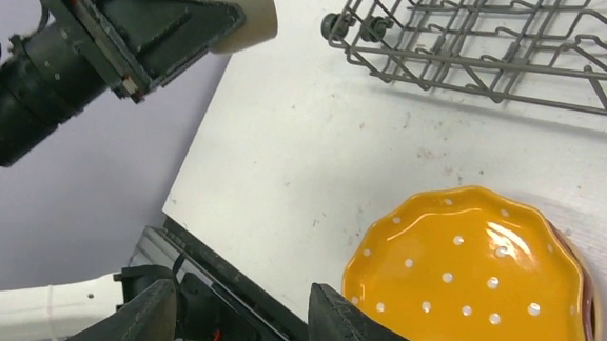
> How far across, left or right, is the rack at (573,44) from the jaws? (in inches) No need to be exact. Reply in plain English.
The side offset from the fingertips to the rack at (573,44) works out to 11 in right.
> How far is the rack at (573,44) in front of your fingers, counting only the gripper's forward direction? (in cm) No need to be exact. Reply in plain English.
Measured along the approach axis, the fingertips are short of the rack at (573,44) by 30 cm.
